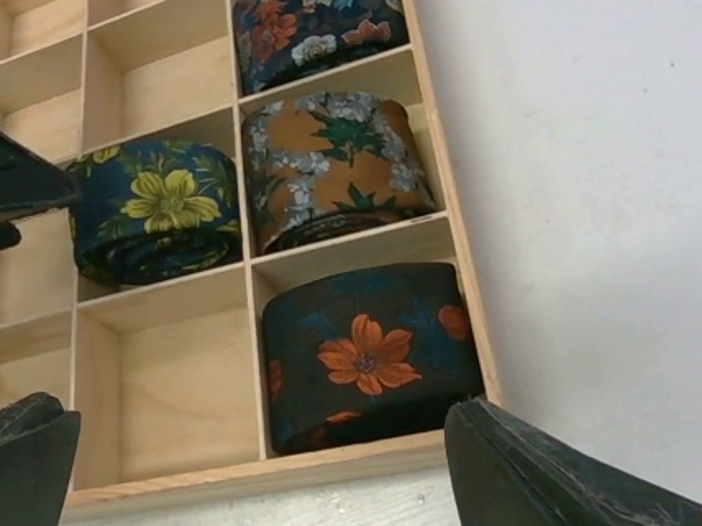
the pale wooden compartment tray at x=74, y=40 depth (from camera)	0.507 m
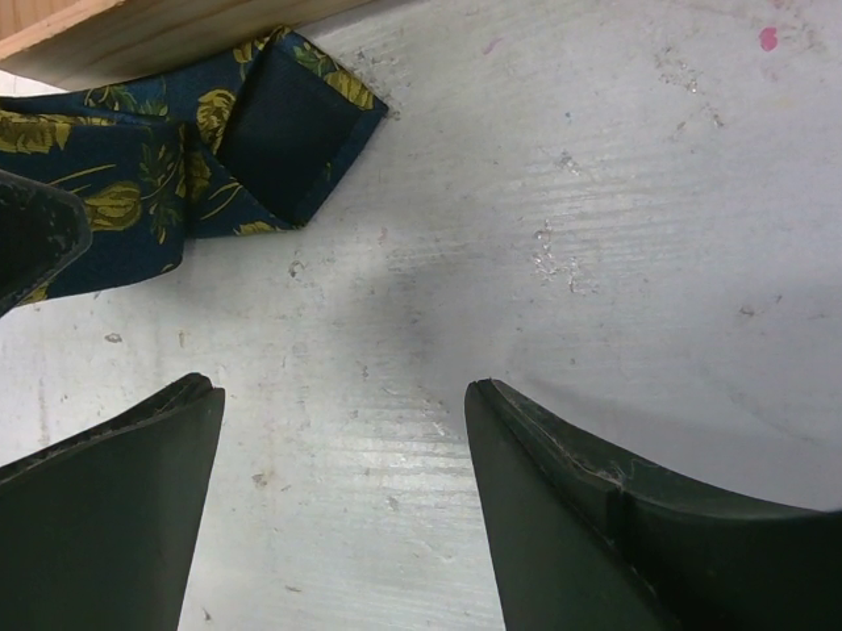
the pale wooden compartment tray at x=79, y=45 depth (from camera)	0.197 m
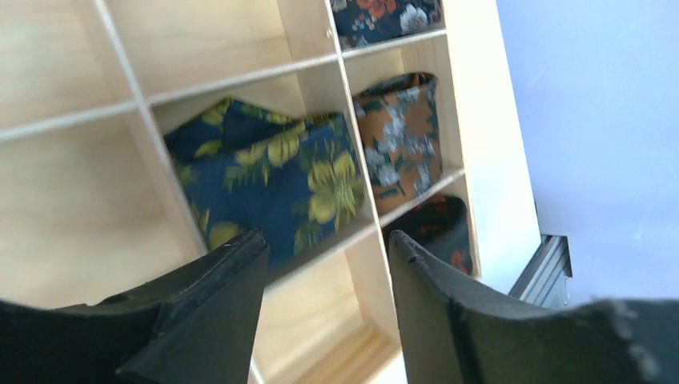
the pale wooden compartment tray at x=116, y=66 depth (from camera)	0.143 m
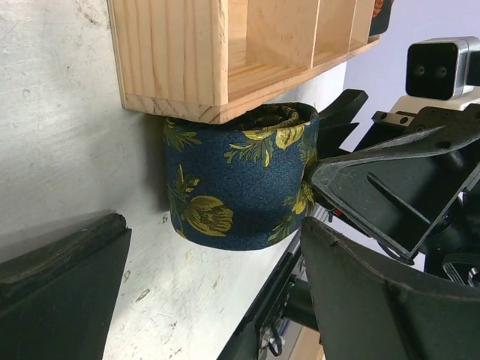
the pale wooden compartment tray at x=212, y=55 depth (from camera)	0.108 m
